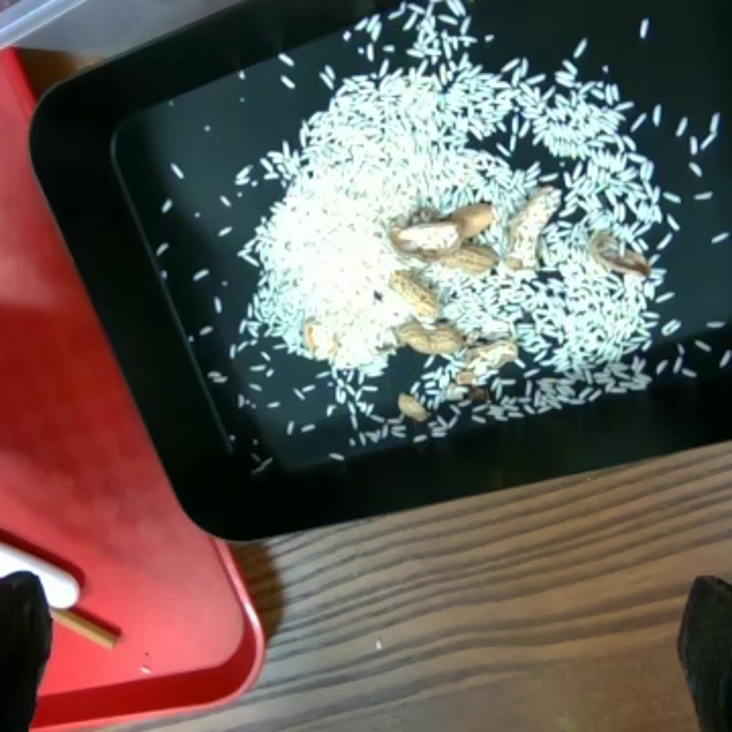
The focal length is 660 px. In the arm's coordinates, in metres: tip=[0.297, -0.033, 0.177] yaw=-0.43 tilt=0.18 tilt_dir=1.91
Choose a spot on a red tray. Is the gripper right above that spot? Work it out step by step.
Red tray: pixel (1, 423)
Where the gripper would land: (423, 325)
Offset right in the image ≈ -0.203 m
Offset up in the image ≈ -0.059 m
Image right, in the arm's axes = (cos(yaw), sin(yaw)) = (cos(-0.43), sin(-0.43)) = (0.909, -0.417)
Image up, in the arm's axes = (-sin(yaw), cos(yaw)) = (0.417, 0.909)
Move = offset right · image right + offset up · image up = -0.203 · (0.909, -0.417) + (-0.059) · (0.417, 0.909) = (-0.209, 0.031) m
Goal = tip + move = (0.297, -0.033) + (-0.209, 0.031) = (0.088, -0.002) m
Length of the move = √((-0.209)² + 0.031²) = 0.211 m
Lined up (within 0.02 m)? 0.211 ≥ 0.02, so no
